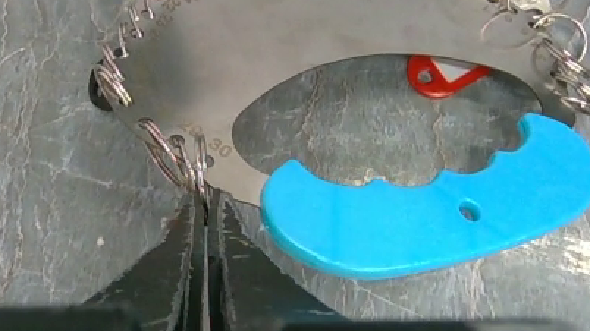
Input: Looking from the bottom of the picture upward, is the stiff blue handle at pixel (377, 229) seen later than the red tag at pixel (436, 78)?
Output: No
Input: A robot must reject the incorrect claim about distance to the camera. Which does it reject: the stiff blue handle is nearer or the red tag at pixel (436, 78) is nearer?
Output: The red tag is nearer
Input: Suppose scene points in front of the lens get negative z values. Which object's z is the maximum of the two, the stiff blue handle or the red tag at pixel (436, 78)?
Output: The stiff blue handle
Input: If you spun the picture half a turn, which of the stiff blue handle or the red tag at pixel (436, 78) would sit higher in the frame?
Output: The stiff blue handle
